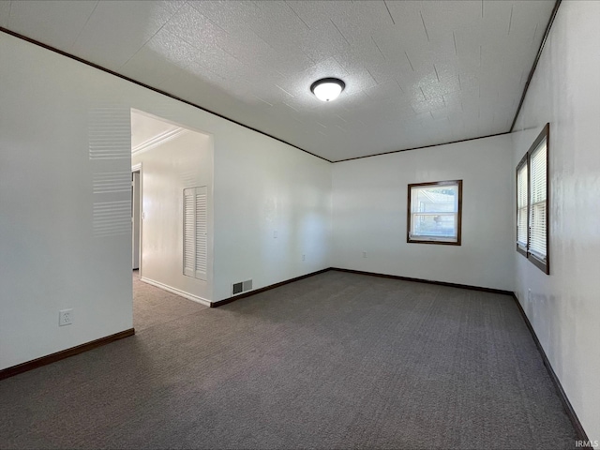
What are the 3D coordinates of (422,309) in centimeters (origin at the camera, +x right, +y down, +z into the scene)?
(168, 116, 352)

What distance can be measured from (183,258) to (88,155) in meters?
2.01

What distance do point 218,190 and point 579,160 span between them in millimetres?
3484

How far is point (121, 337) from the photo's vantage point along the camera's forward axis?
261 cm

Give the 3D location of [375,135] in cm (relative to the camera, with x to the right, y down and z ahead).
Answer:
(128, -152, 435)

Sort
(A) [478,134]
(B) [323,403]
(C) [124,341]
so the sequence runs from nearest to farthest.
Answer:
(B) [323,403], (C) [124,341], (A) [478,134]

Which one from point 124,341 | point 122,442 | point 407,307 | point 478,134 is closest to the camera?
point 122,442

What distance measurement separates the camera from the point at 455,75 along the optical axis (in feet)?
8.50

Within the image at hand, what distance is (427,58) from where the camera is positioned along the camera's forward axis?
91.3 inches

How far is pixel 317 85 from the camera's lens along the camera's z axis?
8.85ft

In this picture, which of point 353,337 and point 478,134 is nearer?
point 353,337

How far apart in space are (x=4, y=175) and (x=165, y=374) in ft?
6.45

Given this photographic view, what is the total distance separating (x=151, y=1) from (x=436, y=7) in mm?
1934

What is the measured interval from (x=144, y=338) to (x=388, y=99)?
3.79 metres

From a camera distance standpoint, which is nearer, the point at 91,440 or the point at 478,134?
the point at 91,440

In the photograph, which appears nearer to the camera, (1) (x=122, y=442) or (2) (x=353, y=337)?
(1) (x=122, y=442)

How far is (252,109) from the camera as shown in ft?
11.0

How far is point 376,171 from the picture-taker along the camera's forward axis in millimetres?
5594

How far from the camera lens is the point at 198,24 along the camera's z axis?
6.32ft

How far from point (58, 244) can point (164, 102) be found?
71.7 inches

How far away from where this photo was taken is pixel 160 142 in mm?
4469

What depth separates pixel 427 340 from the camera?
8.60 ft

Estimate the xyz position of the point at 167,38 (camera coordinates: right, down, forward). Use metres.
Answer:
(-1.07, -1.50, 2.07)
